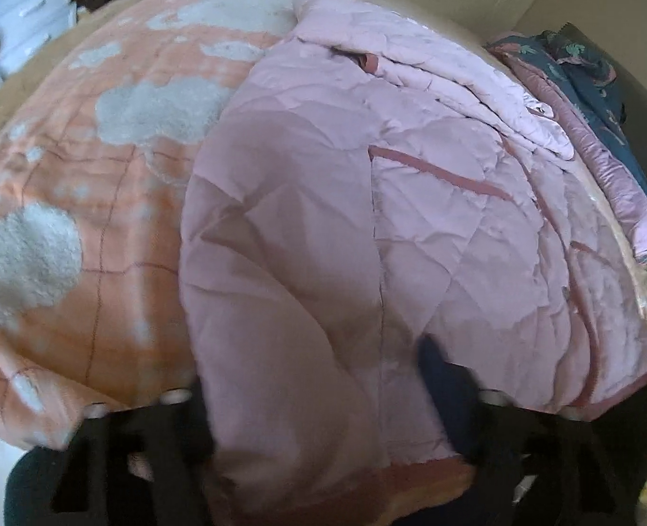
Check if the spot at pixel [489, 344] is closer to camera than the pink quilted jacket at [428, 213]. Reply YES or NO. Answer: YES
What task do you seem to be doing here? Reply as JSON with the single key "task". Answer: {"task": "handling or folding a quilted garment"}
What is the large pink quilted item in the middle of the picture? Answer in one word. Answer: Jacket
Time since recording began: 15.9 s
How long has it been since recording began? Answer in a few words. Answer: 15.9 seconds
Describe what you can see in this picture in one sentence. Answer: A pink quilted jacket lies on an orange checked blanket with pale cloud shapes, with more folded fabric at the upper right and dark gripper parts at the bottom edge.
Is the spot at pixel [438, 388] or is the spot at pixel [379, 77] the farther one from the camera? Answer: The spot at pixel [379, 77]
